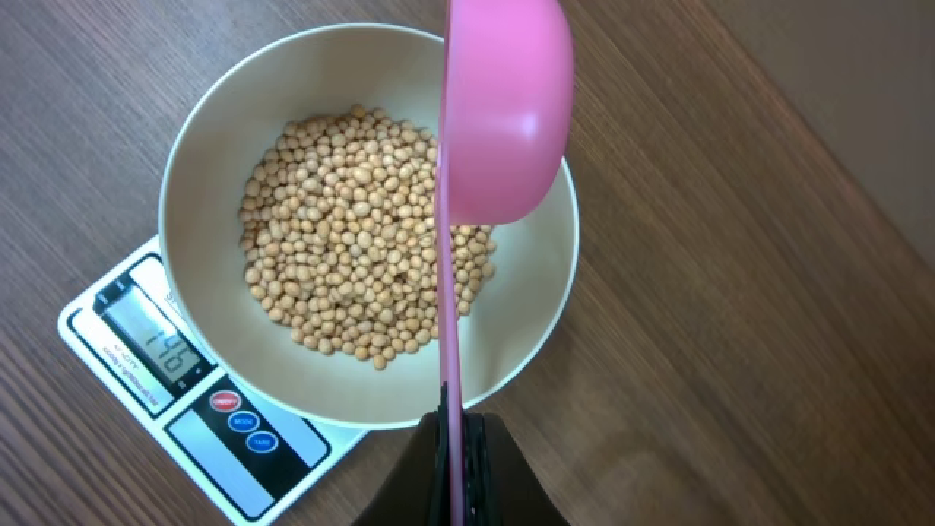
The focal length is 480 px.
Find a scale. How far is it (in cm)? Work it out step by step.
Pixel: (254, 453)
Edge pixels: (108, 273), (308, 486)
Span in the image = √((308 − 108)² + (486 − 273)²) = 292 px
Physical span ≈ 15.1 cm
Distance = focal length × physical span / span in the image = 480 × 15.1 / 292 = 24.8 cm
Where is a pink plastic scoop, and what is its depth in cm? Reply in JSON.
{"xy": [504, 123], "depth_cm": 10.2}
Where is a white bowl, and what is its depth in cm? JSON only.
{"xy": [336, 66], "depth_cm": 21.7}
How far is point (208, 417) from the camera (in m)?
0.242
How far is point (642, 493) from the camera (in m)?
0.304
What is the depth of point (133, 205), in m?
0.264
